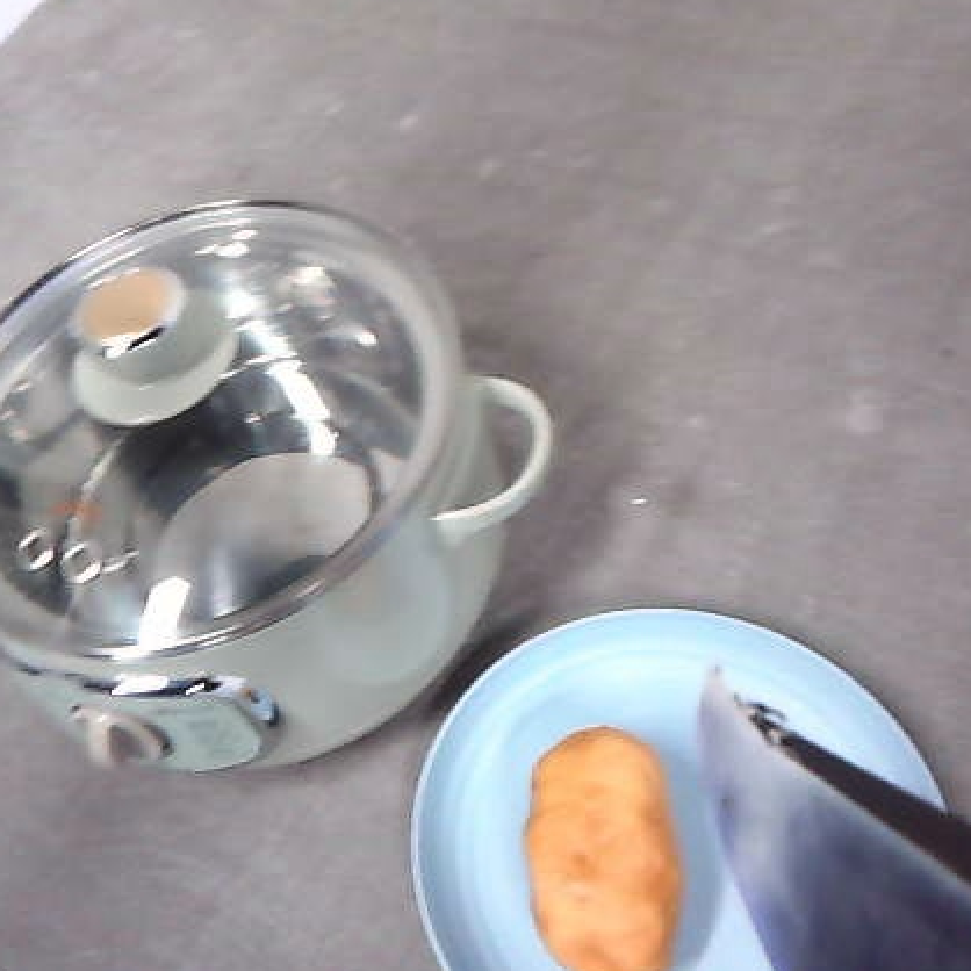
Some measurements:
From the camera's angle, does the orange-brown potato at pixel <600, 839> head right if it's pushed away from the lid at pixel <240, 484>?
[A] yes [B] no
[A] yes

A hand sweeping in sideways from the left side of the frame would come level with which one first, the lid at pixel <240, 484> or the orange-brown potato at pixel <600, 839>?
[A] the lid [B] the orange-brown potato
[A] the lid

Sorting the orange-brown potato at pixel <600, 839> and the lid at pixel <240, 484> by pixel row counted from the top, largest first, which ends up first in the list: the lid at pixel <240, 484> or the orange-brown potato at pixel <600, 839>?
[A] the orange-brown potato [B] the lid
[A] the orange-brown potato

